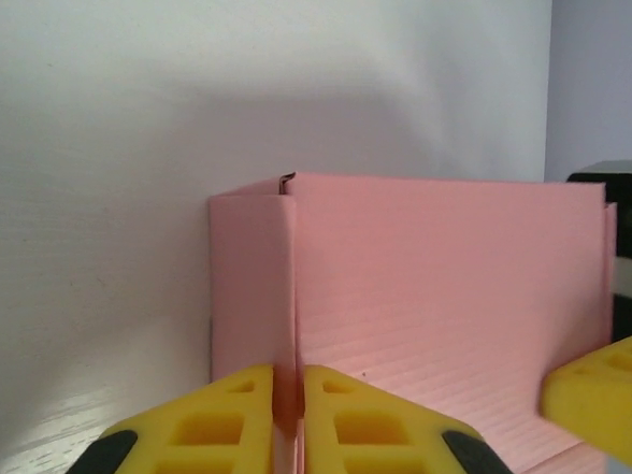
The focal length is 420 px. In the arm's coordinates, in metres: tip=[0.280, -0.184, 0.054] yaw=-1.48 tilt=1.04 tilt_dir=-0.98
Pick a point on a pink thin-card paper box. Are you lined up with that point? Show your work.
Pink thin-card paper box: pixel (443, 295)
Where the gripper would land if it went straight down: (173, 352)
Error right in the image ≈ 0.044 m
Error up in the image ≈ 0.016 m
Image right, in the arm's axes = (cos(yaw), sin(yaw)) = (cos(-1.48), sin(-1.48)) = (0.091, -0.996)
Image up, in the arm's axes = (-sin(yaw), cos(yaw)) = (0.996, 0.091)
Move = error right × image right + error up × image up = 0.044 × (0.091, -0.996) + 0.016 × (0.996, 0.091) = (0.020, -0.042) m
Goal = tip + move = (0.280, -0.184) + (0.020, -0.042) = (0.300, -0.226) m
Distance to move = √(0.020² + (-0.042)²) = 0.047 m
Lined up (within 0.02 m)? 0.047 ≥ 0.02, so no
